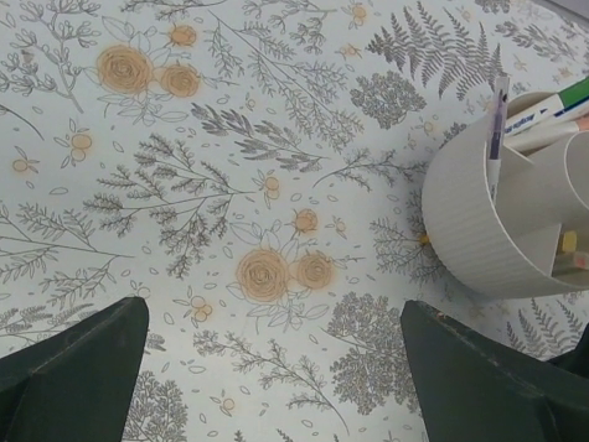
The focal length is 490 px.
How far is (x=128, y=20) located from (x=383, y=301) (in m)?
0.291

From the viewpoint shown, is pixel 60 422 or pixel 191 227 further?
pixel 191 227

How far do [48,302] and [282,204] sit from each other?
0.578 ft

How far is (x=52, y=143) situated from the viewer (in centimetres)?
32.7

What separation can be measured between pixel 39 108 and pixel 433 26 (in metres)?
0.360

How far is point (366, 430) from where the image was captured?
1.146 feet

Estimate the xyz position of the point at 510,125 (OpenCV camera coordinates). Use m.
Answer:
(0.163, -0.072, 0.376)

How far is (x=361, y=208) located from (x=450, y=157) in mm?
78

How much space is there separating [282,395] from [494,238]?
0.591 ft

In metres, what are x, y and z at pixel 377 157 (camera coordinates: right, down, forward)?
(0.070, -0.053, 0.417)

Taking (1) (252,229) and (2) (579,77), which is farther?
(2) (579,77)

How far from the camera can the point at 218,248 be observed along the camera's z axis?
34.7cm

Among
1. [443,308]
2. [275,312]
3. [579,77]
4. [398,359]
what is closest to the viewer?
[275,312]

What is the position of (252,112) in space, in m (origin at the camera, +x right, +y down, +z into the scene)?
(-0.033, -0.085, 0.387)

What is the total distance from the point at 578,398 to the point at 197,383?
0.277 m

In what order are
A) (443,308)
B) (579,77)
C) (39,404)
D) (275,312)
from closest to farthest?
(39,404) < (275,312) < (443,308) < (579,77)

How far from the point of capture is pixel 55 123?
1.087 ft

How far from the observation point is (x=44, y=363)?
89mm

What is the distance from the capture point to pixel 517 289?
0.354 m

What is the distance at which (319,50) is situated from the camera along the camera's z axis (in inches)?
16.78

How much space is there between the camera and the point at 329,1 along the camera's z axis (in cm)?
44.4

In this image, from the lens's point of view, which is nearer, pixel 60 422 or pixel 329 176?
pixel 60 422

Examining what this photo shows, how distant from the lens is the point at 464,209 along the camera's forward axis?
34.4 centimetres
